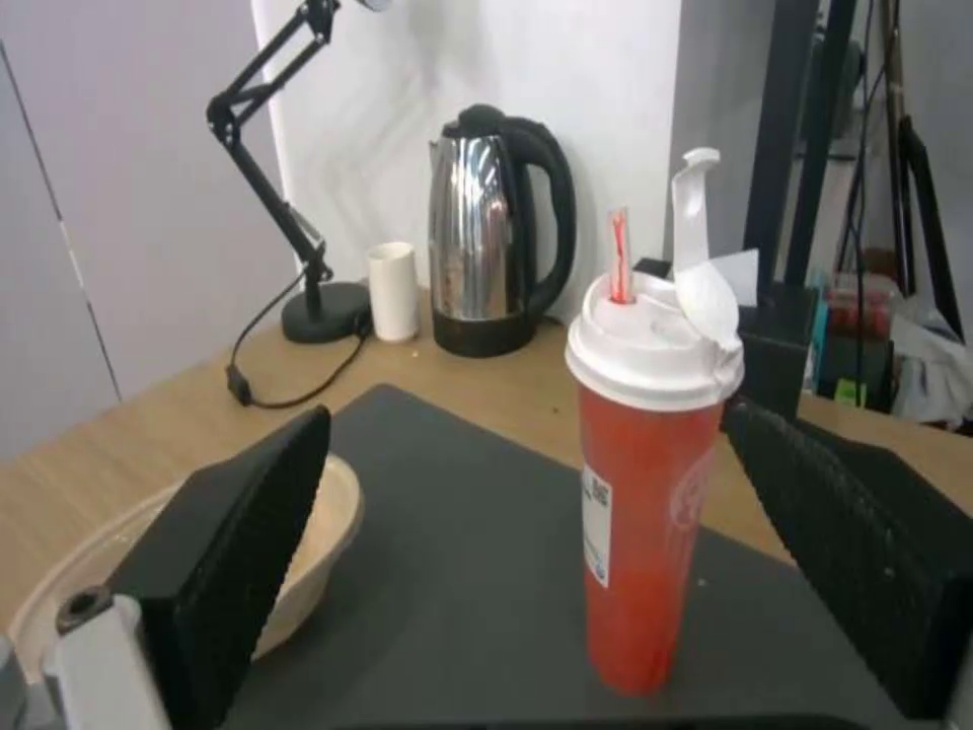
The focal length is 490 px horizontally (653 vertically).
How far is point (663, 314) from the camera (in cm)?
25.8
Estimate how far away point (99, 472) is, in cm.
52.6
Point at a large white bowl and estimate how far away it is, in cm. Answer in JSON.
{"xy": [335, 515], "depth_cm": 36.9}
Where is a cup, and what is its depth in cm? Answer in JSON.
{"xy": [393, 287], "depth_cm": 68.1}
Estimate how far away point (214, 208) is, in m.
1.04
